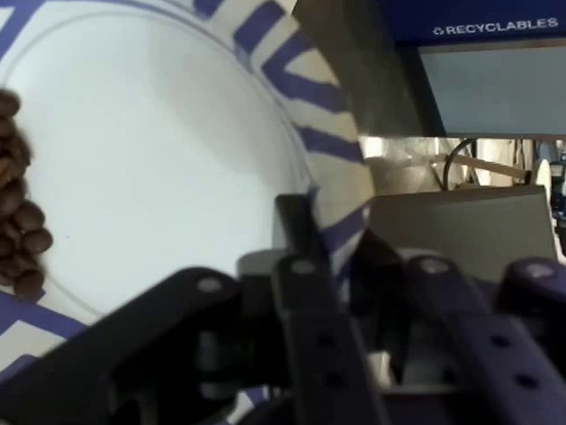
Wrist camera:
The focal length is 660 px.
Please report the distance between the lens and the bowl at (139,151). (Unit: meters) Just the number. 0.202
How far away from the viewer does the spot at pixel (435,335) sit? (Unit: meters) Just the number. 0.107
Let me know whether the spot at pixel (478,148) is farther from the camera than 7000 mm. No
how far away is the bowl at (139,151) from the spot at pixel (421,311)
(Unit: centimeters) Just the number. 11.5
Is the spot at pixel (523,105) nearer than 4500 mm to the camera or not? Yes
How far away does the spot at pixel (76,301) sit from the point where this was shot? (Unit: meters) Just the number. 0.220
